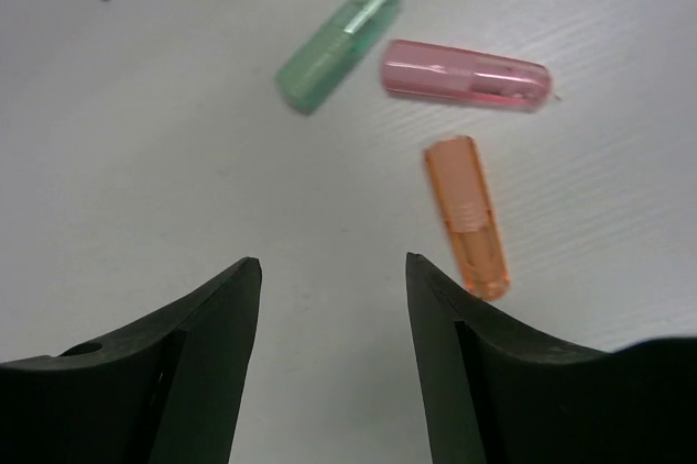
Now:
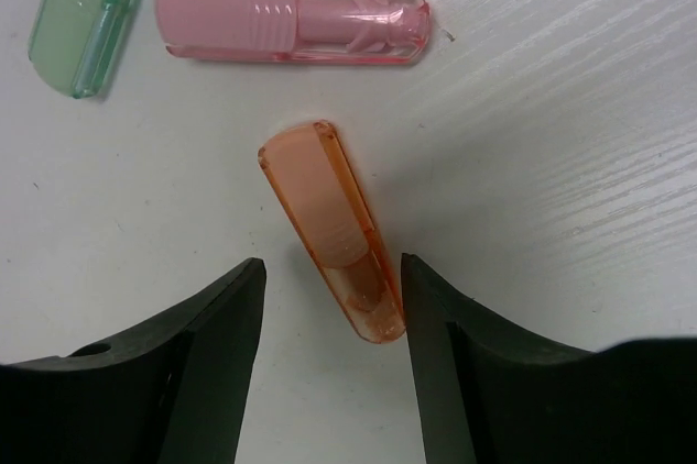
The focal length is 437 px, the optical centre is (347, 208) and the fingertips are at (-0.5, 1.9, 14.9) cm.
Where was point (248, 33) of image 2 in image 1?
[439, 78]
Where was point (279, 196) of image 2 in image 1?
[436, 178]
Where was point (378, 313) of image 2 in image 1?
[486, 273]
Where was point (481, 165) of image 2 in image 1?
[569, 176]
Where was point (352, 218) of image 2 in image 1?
[480, 201]
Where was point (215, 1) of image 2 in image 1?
[423, 59]
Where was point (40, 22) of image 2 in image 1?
[298, 58]
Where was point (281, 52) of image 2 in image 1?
[457, 91]
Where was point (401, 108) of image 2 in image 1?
[521, 136]
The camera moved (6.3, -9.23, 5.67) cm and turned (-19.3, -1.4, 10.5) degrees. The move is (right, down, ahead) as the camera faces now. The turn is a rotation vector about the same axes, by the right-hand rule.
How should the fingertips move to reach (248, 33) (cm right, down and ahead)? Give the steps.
Same point in image 1: (439, 78)
Lens distortion: small
Corrected for the turn = (439, 78) rotated by (19.3, 1.4, -10.5) degrees = (423, -129)
Parallax in x = 423 - 248 = 175 px
Pixels from centre = 423 - 347 = 76 px
Depth = (focal length * move right - pixels from centre * move ahead) / parallax = (437 * 6.3 - 76 * 5.67) / 175 = (2753.1 - 430.92) / 175 = 2322.18 / 175 = 13.3 cm
Right of the camera = (x - centre x) * depth / focal length = (248 - 347) * 13.3 / 437 = -3.0 cm
Down from the camera = (y - centre y) * depth / focal length = (33 - 208) * 13.3 / 437 = -5.3 cm
Offset = (right, down, depth) - fingertips = (-3.0, -5.3, 13.3) - (-0.5, 1.9, 14.9) = (-2.5, -7.2, -1.6) cm
Between the fingers? no
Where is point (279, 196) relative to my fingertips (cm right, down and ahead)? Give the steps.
Same point in image 1: (436, 178)
Lens distortion: small
Corrected for the turn = (436, 178) rotated by (19.3, 1.4, -10.5) degrees = (434, 2)
Parallax in y = 2 - 196 = -194 px
Pixels from centre = 2 - 208 = -206 px
Depth = (focal length * move down - pixels from centre * move ahead) / parallax = (437 * (-9.23) - (-206) * 5.67) / (-194) = (-4033.51 - (-1168.02)) / (-194) = -2865.49 / (-194) = 14.8 cm
Right of the camera = (x - centre x) * depth / focal length = (279 - 347) * 14.8 / 437 = -2.3 cm
Down from the camera = (y - centre y) * depth / focal length = (196 - 208) * 14.8 / 437 = -0.4 cm
Offset = (right, down, depth) - fingertips = (-2.3, -0.4, 14.8) - (-0.5, 1.9, 14.9) = (-1.8, -2.3, -0.1) cm
Between the fingers? no
